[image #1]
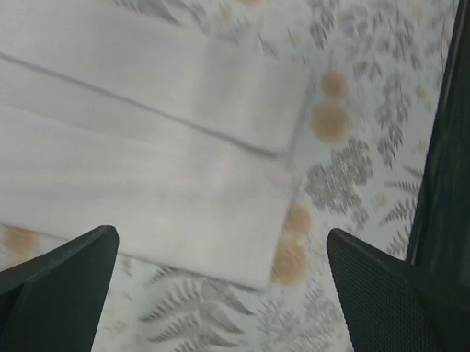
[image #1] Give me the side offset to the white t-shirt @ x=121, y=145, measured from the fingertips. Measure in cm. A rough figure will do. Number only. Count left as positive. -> 9
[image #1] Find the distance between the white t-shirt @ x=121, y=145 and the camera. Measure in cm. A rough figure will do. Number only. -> 34
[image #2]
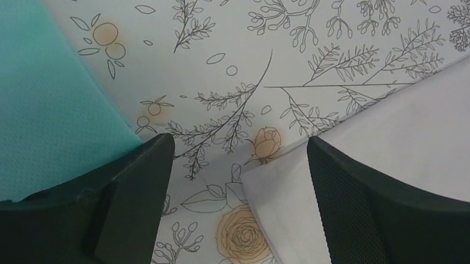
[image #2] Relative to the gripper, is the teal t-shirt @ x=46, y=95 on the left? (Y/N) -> Y
